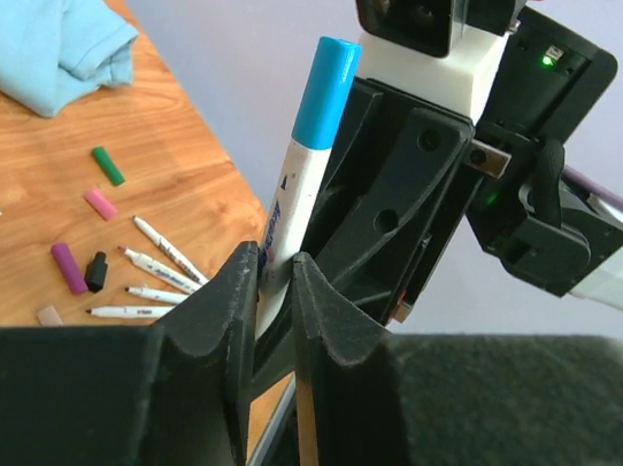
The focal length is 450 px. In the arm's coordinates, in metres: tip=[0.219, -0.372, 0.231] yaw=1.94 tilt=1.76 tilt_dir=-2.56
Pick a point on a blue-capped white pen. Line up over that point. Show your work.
Blue-capped white pen: at (335, 64)
Where the gripper would land: (275, 259)
Gap right in the picture ≈ -0.036 m (measured parallel to the ground, though from here the point appears right of the landing spot)
Gap up in the picture ≈ 0.006 m
Picture right, in the arm's axes = (cos(yaw), sin(yaw)) = (cos(1.94), sin(1.94)) = (-0.361, 0.933)
Picture up, in the arm's axes = (-sin(yaw), cos(yaw)) = (-0.933, -0.361)
Move = gap right · picture right + gap up · picture up = -0.036 · (-0.361, 0.933) + 0.006 · (-0.933, -0.361) = (0.007, -0.036) m
Goal = tip + move = (0.219, -0.372) + (0.007, -0.036) = (0.226, -0.408) m
Distance to move = √(0.007² + (-0.036)²) = 0.037 m
Lined up to begin with (within 0.02 m)? 0.037 ≥ 0.02, so no
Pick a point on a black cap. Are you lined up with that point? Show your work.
Black cap: at (94, 277)
Where the gripper would land: (275, 259)
Gap right in the picture ≈ 0.013 m (measured parallel to the ground, though from here the point appears left of the landing spot)
Gap up in the picture ≈ 0.142 m (measured parallel to the ground, though from here the point appears below the landing spot)
Picture right, in the arm's axes = (cos(yaw), sin(yaw)) = (cos(1.94), sin(1.94)) = (-0.361, 0.933)
Picture up, in the arm's axes = (-sin(yaw), cos(yaw)) = (-0.933, -0.361)
Move = gap right · picture right + gap up · picture up = 0.013 · (-0.361, 0.933) + 0.142 · (-0.933, -0.361) = (-0.137, -0.039) m
Goal = tip + move = (0.219, -0.372) + (-0.137, -0.039) = (0.082, -0.411) m
Distance to move = √((-0.137)² + (-0.039)²) = 0.142 m
Lined up (within 0.02 m)? 0.142 ≥ 0.02, so no
